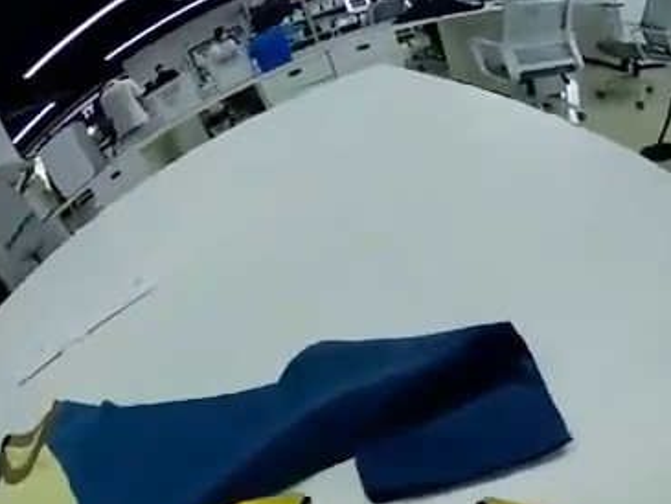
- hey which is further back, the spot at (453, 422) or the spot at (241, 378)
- the spot at (241, 378)
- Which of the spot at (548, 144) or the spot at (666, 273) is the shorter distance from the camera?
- the spot at (666, 273)
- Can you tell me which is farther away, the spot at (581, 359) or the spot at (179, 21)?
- the spot at (179, 21)
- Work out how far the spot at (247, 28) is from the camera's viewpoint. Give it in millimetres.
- ~5307 mm
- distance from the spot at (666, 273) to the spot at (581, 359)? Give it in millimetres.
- ~83 mm
